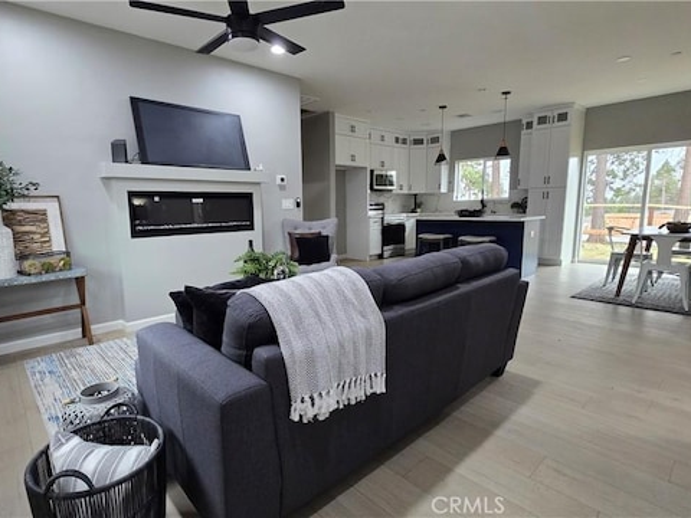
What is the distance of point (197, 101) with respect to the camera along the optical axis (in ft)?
12.6

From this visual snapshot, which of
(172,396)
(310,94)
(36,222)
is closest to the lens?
(172,396)

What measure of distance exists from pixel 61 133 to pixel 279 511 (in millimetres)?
3341

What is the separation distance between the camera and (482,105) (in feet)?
21.1

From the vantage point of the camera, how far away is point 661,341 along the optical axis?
3.30 m

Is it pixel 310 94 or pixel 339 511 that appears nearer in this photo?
pixel 339 511

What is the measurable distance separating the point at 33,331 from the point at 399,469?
123 inches

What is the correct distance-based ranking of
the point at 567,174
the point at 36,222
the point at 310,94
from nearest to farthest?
the point at 36,222 < the point at 310,94 < the point at 567,174

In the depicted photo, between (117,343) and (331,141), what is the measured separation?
482cm

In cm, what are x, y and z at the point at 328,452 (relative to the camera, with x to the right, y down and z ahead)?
(-7, 71, 138)

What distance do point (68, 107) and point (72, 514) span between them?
3.24 m

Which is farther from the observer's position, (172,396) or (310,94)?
(310,94)

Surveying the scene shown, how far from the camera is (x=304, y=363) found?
4.03 feet

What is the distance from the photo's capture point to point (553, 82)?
5362 millimetres

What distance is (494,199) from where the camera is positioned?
797cm

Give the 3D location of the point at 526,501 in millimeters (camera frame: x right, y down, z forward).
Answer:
(689, 938, 1535)

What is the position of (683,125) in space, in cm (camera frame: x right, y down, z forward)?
(501, -200, 616)

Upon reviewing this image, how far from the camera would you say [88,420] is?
1397 mm

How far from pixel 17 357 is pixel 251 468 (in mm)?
2795

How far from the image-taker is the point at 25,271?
2662 millimetres

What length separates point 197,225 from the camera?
3.76 metres

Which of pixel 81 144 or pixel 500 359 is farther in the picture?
pixel 81 144

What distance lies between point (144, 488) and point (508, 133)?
8182 millimetres
